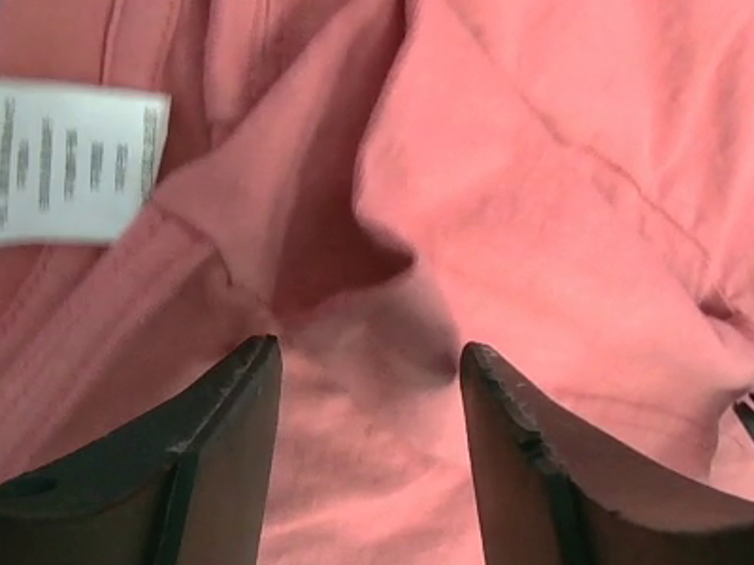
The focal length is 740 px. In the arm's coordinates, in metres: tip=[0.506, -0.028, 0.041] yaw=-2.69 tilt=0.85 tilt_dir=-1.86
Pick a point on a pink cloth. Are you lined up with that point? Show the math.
Pink cloth: pixel (500, 100)
Going straight down, the gripper lands at: (357, 354)
Gap right in the picture ≈ 0.035 m
Gap up in the picture ≈ 0.052 m
Picture right, in the arm's axes = (cos(yaw), sin(yaw)) = (cos(-2.69), sin(-2.69)) = (-0.900, -0.436)
Picture up, in the arm's axes = (-sin(yaw), cos(yaw)) = (0.436, -0.900)
Move = gap right · picture right + gap up · picture up = 0.035 · (-0.900, -0.436) + 0.052 · (0.436, -0.900) = (-0.009, -0.062) m
New position = tip + move = (0.506, -0.028) + (-0.009, -0.062) = (0.497, -0.090) m
Length of the move = √((-0.009)² + (-0.062)²) = 0.063 m
Lined up (within 0.02 m)? 0.063 ≥ 0.02, so no
